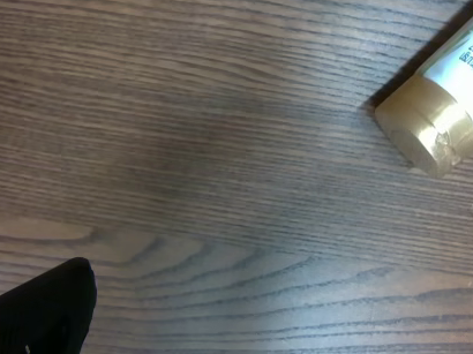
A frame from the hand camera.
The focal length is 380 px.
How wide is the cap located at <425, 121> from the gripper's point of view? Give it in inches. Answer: 1.8
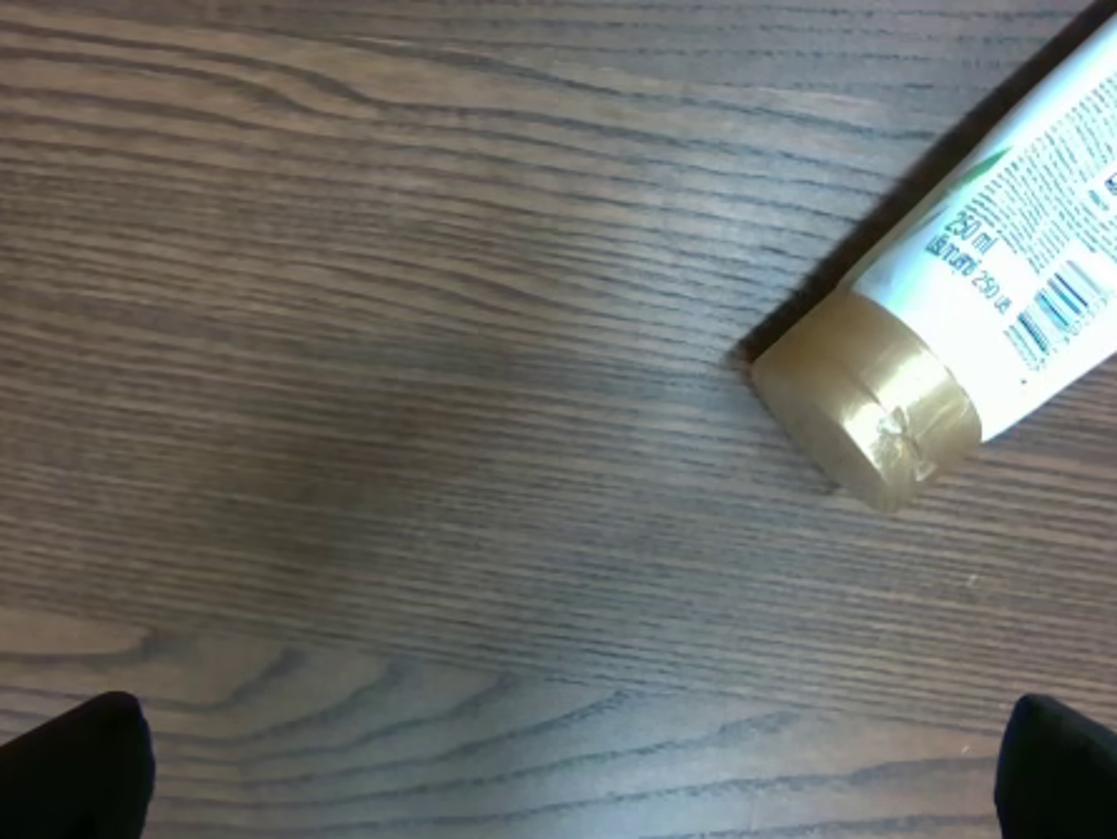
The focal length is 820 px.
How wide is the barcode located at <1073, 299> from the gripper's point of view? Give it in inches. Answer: 0.5
